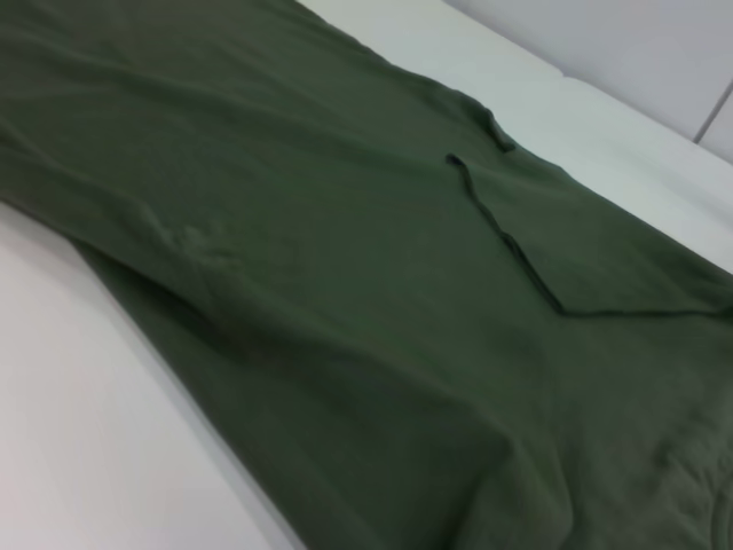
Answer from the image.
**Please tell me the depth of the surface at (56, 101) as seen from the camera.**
42.6cm

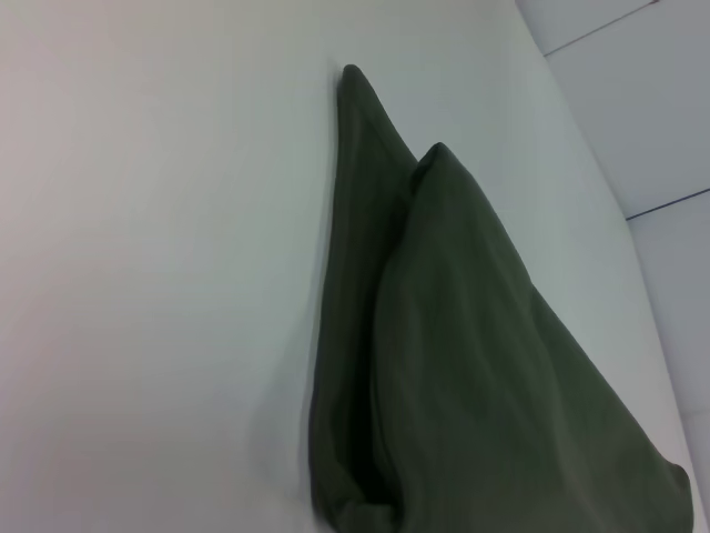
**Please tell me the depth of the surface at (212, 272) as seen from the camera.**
19.6cm

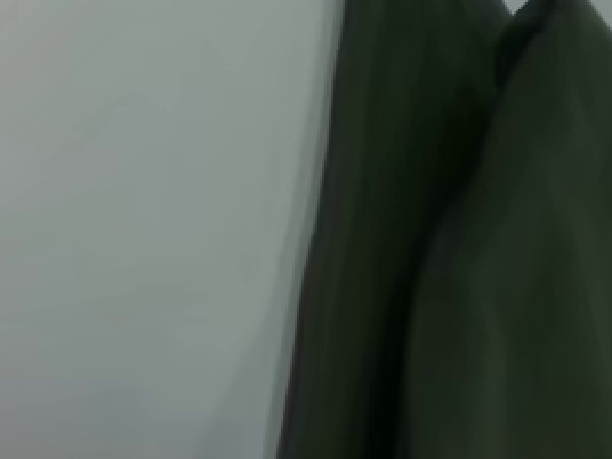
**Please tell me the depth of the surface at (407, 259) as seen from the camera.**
27.0cm

